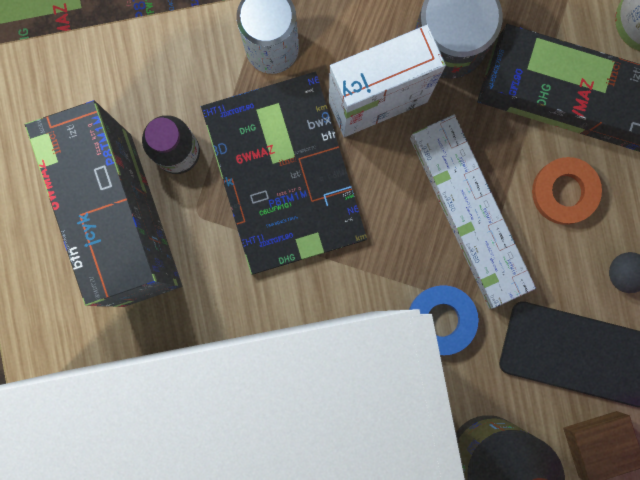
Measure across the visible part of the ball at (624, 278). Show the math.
Physical span ~ 3.7 cm
Opposite edges: (624, 253), (624, 292)
Span in the image = 292 - 253 = 39 px
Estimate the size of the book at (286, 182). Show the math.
Physical span ~ 17.1 cm
Opposite edges: (258, 89), (309, 257)
Span in the image = sqrt((309 - 258)**2 + (257 - 89)**2) = 176 px
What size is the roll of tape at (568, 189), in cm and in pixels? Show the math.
Physical span ~ 6.7 cm
Opposite edges: (536, 206), (597, 175)
Span in the image = sqrt((597 - 536)**2 + (206 - 175)**2) = 68 px
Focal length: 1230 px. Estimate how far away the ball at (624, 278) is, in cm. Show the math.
Depth = focal length * physical span / span in the image = 1230 * 3.7 / 39 = 116.7 cm
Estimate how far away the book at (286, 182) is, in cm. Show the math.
Depth = focal length * physical span / span in the image = 1230 * 17.1 / 176 = 119.5 cm
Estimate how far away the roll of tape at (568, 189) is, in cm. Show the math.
Depth = focal length * physical span / span in the image = 1230 * 6.7 / 68 = 121.2 cm
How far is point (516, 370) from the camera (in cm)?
119.0
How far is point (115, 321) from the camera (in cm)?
120.2
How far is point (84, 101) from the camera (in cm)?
121.5
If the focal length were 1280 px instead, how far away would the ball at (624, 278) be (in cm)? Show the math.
Depth = focal length * physical span / span in the image = 1280 * 3.7 / 39 = 121.4 cm
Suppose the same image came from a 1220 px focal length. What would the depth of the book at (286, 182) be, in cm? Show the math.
Depth = focal length * physical span / span in the image = 1220 * 17.1 / 176 = 118.5 cm
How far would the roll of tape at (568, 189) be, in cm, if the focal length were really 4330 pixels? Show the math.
Depth = focal length * physical span / span in the image = 4330 * 6.7 / 68 = 426.6 cm
